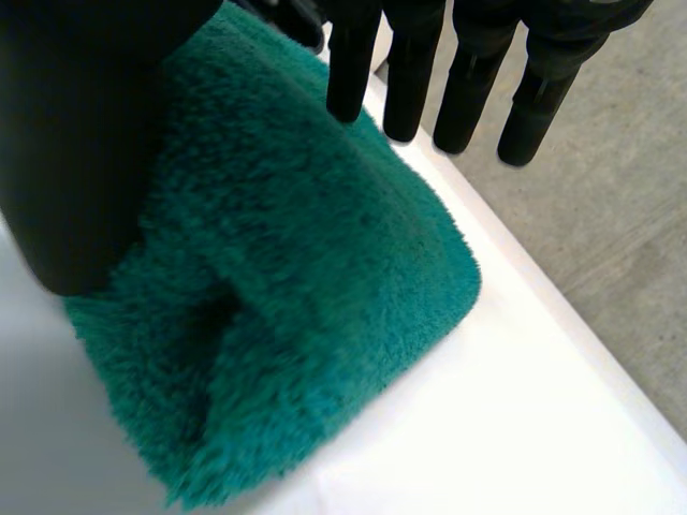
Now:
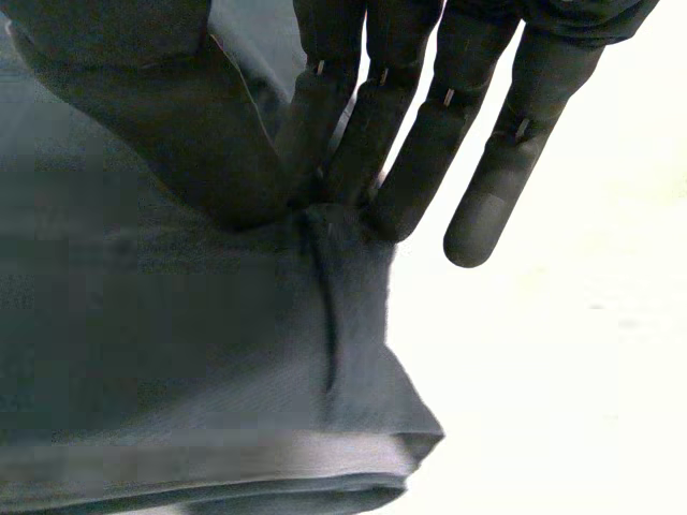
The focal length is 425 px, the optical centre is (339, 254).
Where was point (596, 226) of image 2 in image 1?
out of view
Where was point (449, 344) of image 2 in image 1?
[550, 319]
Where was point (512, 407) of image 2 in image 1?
[628, 392]
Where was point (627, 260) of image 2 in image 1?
out of view
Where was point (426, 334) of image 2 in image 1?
[525, 303]
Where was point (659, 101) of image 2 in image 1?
out of view
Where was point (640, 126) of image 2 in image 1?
out of view
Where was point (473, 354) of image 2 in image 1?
[578, 334]
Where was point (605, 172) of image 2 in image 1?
out of view
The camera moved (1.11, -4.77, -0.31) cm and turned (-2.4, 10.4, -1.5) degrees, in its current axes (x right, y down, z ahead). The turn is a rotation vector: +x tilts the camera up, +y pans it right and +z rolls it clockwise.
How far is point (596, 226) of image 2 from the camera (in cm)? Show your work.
Match in image 1: out of view, so can't triangulate
Depth ≈ 55.5 cm
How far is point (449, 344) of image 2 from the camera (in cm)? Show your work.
Match in image 1: (550, 319)
Lens distortion: small
With the camera's turn undone = (550, 319) rotated by (2.4, -10.4, 1.5) degrees = (459, 301)
Parallax in y = 301 − 344 = -43 px
Pixels from centre = 301 − 254 = 47 px
Depth = (focal length × move down − pixels from centre × move ahead) / parallax = (425 × (-4.77) − 47 × (-0.31)) / (-43) = (-2027.25 − (-14.57)) / (-43) = -2012.68 / (-43) = 46.8 cm
